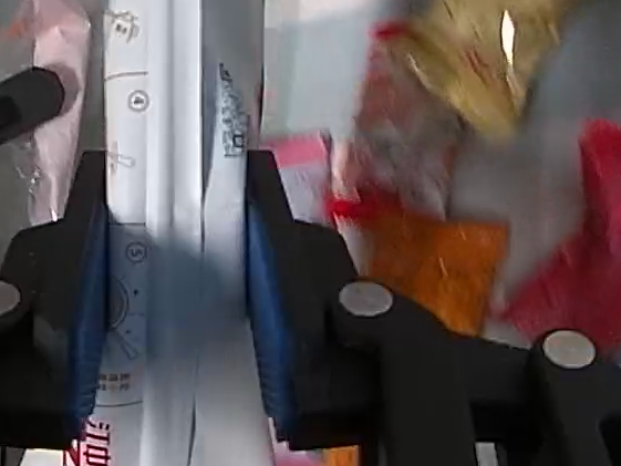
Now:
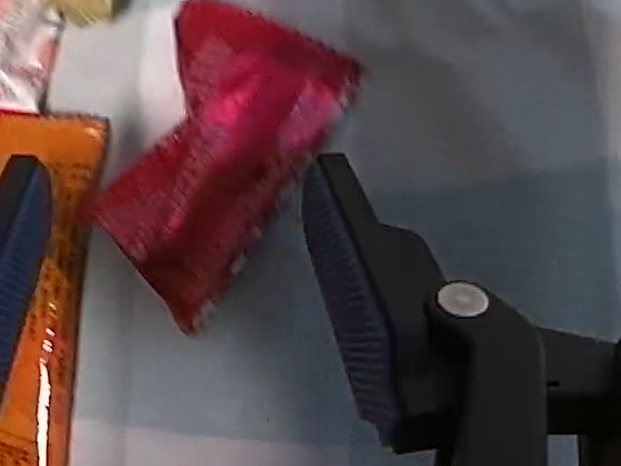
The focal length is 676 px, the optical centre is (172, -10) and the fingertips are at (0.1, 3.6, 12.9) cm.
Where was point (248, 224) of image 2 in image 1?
out of view
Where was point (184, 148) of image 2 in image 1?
[585, 258]
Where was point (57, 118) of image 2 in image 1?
[462, 224]
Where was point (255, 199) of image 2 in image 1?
out of view
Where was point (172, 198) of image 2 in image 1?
[576, 304]
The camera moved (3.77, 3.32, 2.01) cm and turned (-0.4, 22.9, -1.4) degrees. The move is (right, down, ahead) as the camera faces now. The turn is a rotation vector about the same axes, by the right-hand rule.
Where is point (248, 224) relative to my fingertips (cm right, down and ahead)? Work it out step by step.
Match in image 1: out of view, so can't triangulate
Depth ≈ 13.4 cm
Right of the camera ≈ 1.6 cm
Down from the camera ≈ 4.9 cm
Offset = (right, down, depth) - fingertips = (1.6, 4.9, 13.4) - (0.1, 3.6, 12.9) = (1.5, 1.3, 0.5) cm
Between the fingers? maybe
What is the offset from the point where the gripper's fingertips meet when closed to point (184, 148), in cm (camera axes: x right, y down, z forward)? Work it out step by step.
Match in image 1: (585, 258)
Lens distortion: too large to triangulate
Depth ≈ 13.8 cm
Right of the camera = (x - centre x) * depth / focal length = (184 - 172) * 13.8 / 676 = 0.2 cm
Down from the camera = (y - centre y) * depth / focal length = (148 - (-10)) * 13.8 / 676 = 3.2 cm
Offset = (right, down, depth) - fingertips = (0.2, 3.2, 13.8) - (0.1, 3.6, 12.9) = (0.1, -0.4, 0.9) cm
Between the fingers? maybe
